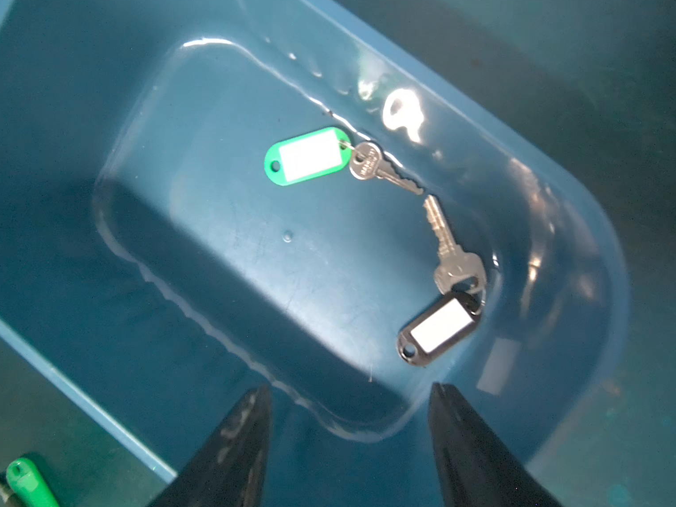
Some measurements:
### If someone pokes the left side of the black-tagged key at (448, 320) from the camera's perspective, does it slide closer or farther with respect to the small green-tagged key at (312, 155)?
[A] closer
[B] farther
[B]

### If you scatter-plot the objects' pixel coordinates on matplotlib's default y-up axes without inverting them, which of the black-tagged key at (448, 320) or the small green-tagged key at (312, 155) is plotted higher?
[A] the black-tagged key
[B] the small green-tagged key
[A]

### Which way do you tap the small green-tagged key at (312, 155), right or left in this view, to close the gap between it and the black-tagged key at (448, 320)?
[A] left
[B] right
[B]

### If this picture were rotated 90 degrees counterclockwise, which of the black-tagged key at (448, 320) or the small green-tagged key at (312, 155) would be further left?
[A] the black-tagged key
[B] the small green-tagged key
[B]

